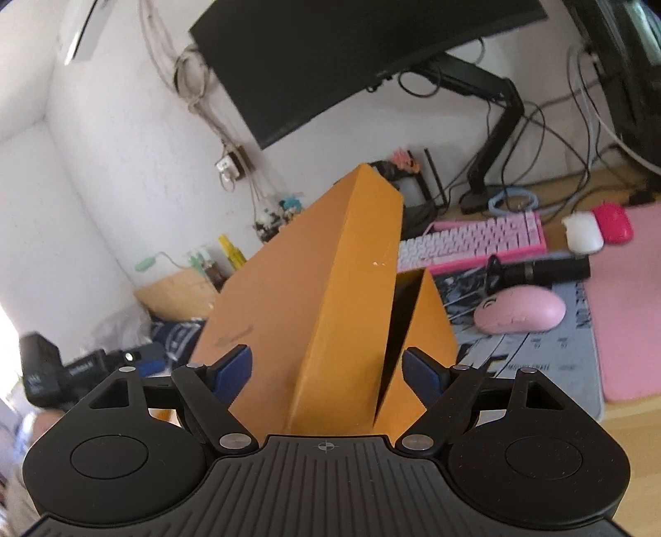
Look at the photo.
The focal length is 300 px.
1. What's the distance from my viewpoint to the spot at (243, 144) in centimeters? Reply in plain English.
Seen from the camera, the spot at (243, 144) lies at a depth of 90.8 centimetres.
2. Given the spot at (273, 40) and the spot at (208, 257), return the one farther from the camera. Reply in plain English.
For the spot at (273, 40) versus the spot at (208, 257), the deeper object is the spot at (208, 257).
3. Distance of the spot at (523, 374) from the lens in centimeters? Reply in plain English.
The spot at (523, 374) appears at a camera distance of 7.8 centimetres.
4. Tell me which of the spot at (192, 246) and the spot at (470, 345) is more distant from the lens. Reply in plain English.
Of the two, the spot at (192, 246) and the spot at (470, 345), the farther is the spot at (192, 246).
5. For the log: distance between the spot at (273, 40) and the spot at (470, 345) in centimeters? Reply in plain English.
A straight line from the spot at (273, 40) to the spot at (470, 345) would be 56.9 centimetres long.
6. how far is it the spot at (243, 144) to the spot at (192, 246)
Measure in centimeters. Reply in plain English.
Straight-line distance, the spot at (243, 144) to the spot at (192, 246): 66.8 centimetres.
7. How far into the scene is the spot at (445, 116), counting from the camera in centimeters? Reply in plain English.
Seen from the camera, the spot at (445, 116) lies at a depth of 59.7 centimetres.
